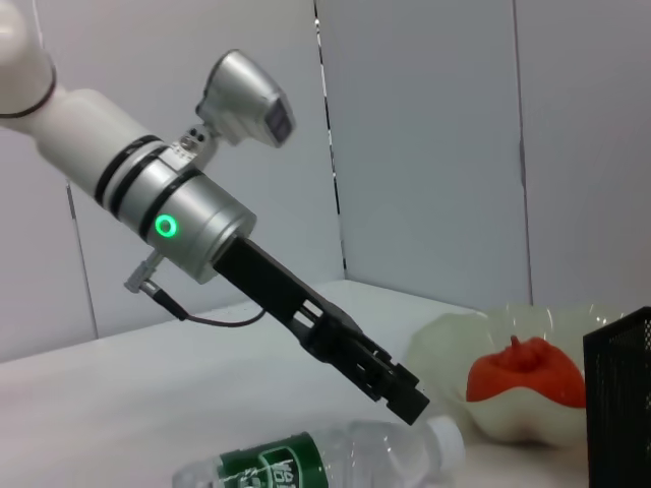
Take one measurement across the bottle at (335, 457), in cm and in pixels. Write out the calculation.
Actual size ~ 17.4 cm
Edges: (185, 467), (464, 450)
Size in the image = sqrt((464 - 185)**2 + (467 - 450)**2) = 280 px
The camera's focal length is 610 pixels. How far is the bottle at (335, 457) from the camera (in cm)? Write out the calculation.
Depth = focal length * actual size / size in the image = 610 * 17.4 / 280 = 37.9 cm
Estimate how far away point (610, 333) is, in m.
0.353
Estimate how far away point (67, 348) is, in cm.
83.8
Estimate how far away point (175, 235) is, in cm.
38.9
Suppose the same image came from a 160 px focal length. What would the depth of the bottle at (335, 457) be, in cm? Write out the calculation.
Depth = focal length * actual size / size in the image = 160 * 17.4 / 280 = 9.9 cm
